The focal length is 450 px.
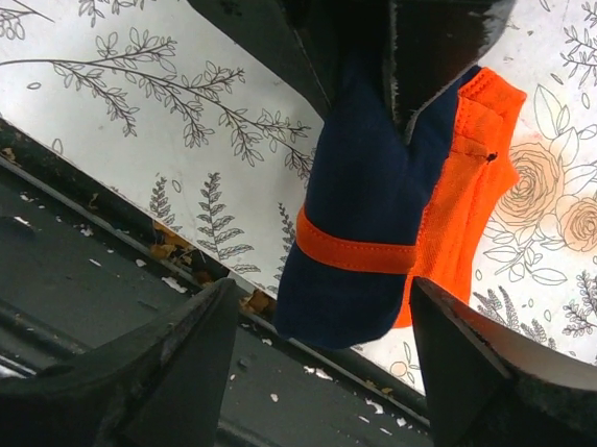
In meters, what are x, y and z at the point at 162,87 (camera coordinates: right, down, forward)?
(-0.050, -0.050, 0.170)

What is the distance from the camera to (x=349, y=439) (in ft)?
0.691

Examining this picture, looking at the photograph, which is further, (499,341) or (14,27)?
(14,27)

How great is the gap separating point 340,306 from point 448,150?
66mm

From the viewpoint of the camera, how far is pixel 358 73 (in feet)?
0.411

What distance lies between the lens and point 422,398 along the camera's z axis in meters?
0.216

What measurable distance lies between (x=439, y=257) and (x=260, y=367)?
9.0 centimetres

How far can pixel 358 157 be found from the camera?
0.131 meters

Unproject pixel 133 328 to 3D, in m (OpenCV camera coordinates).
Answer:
(-0.066, 0.042, 0.184)

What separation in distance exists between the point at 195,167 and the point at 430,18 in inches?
4.58

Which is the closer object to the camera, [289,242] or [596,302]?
[289,242]

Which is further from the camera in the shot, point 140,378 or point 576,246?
point 576,246

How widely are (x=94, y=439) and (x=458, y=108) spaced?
158 mm

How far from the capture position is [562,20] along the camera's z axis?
0.624 ft

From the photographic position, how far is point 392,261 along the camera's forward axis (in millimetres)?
140

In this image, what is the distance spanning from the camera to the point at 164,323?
0.105m

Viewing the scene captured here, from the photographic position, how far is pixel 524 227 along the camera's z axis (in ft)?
0.676

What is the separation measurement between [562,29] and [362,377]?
0.180 m

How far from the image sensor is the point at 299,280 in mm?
143

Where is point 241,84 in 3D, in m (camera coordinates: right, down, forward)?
(-0.021, -0.053, 0.174)

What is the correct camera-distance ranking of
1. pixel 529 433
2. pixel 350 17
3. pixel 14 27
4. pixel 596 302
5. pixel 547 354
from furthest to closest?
pixel 596 302
pixel 14 27
pixel 350 17
pixel 547 354
pixel 529 433

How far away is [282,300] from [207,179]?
6.1 cm

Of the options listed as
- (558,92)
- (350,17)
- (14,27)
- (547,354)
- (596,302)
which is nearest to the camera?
(547,354)
